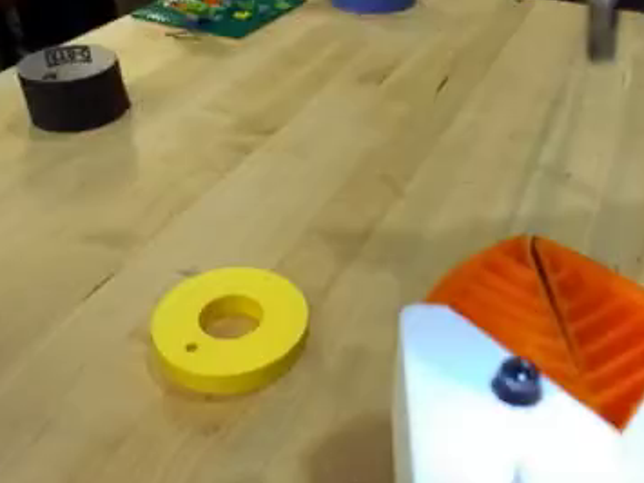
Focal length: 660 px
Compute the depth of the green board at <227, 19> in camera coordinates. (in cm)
Looks like 83.1 cm.
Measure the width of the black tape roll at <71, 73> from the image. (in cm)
roughly 8.1 cm
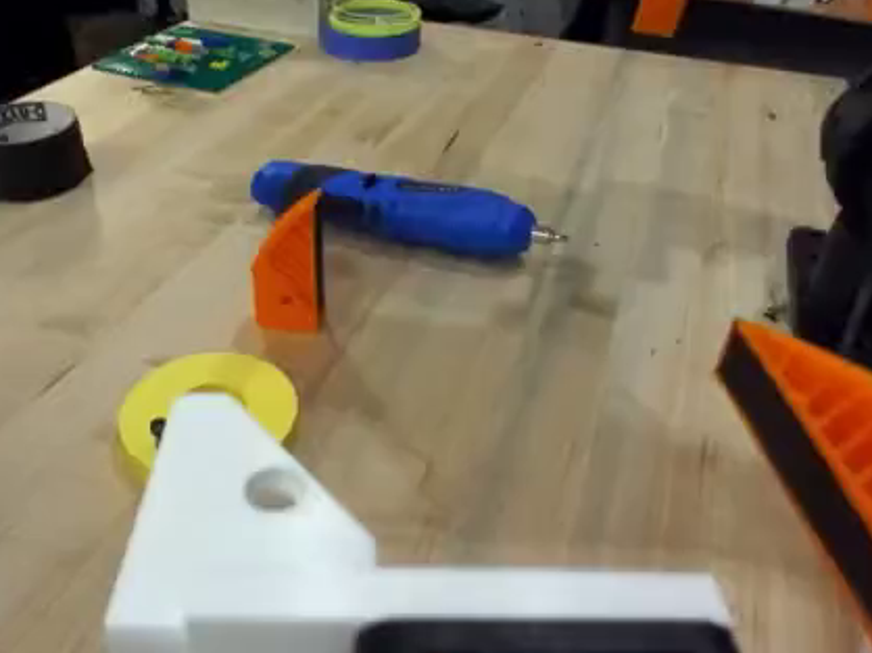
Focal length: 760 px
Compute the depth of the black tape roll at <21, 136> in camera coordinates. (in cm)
Looks like 59.0 cm.
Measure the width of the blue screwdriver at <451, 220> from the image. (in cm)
roughly 4.5 cm
